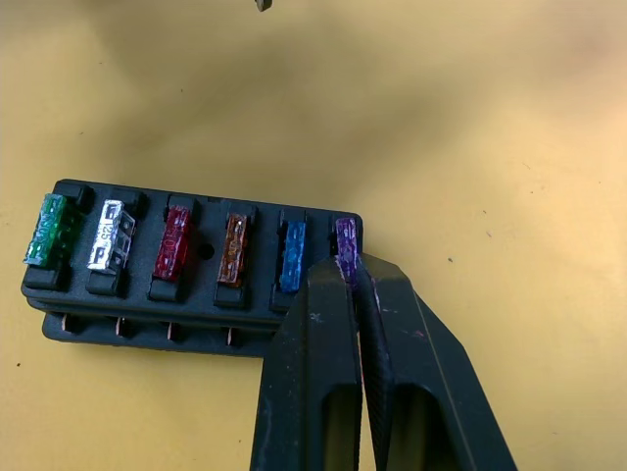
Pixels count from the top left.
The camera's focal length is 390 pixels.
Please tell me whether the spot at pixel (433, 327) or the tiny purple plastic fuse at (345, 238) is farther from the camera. tiny purple plastic fuse at (345, 238)
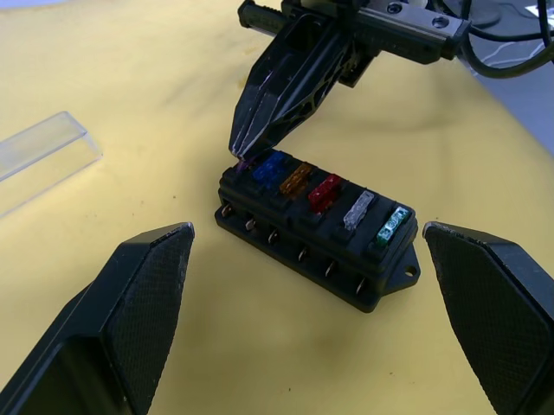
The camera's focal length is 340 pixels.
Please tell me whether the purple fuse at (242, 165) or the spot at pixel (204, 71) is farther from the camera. spot at pixel (204, 71)
